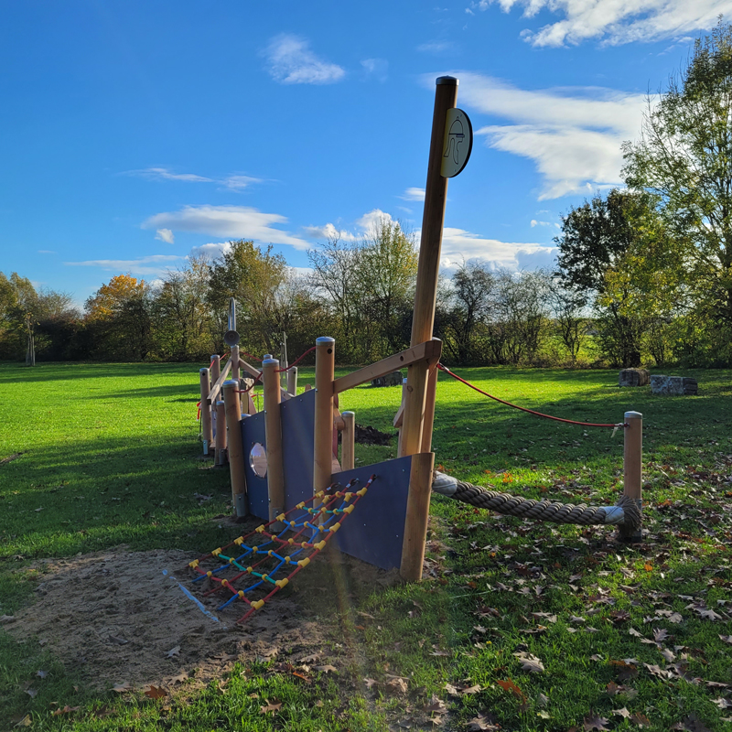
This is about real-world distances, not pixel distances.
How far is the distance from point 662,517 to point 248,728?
4845 mm

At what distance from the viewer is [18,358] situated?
44.6m

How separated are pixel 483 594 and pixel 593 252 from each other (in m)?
34.5

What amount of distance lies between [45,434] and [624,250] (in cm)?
3230

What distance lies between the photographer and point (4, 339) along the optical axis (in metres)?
44.6

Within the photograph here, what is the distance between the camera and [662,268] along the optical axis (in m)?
19.7

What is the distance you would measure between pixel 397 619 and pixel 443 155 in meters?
3.32

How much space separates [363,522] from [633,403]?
42.3 ft

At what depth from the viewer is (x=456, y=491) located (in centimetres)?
476

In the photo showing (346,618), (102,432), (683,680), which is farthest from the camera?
(102,432)

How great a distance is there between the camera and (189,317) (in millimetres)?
42094

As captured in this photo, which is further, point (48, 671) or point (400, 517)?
point (400, 517)

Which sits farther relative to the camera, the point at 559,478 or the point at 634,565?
the point at 559,478

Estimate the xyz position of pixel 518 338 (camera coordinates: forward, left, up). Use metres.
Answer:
(33.53, -8.84, 1.62)

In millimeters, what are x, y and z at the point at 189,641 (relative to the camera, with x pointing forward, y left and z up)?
(3756, 1145, -1794)

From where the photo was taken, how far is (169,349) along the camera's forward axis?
41.2m

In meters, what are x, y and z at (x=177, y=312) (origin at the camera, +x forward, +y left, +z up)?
(42.09, 13.70, 3.90)

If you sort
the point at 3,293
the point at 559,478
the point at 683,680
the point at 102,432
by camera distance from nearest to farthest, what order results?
the point at 683,680 < the point at 559,478 < the point at 102,432 < the point at 3,293

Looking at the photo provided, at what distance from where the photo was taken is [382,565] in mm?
4660

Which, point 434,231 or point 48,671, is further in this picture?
point 434,231

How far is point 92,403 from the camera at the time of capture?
1805 centimetres

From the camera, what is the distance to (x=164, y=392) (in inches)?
829

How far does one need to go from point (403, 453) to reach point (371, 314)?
3048 cm
